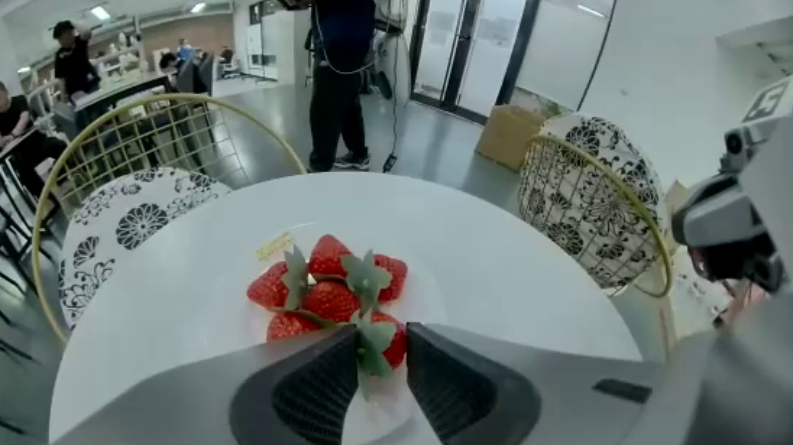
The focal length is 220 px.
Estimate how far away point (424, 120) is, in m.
2.74
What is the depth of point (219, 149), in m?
1.69
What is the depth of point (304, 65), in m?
3.58
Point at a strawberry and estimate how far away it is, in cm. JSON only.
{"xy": [332, 302], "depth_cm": 11.0}
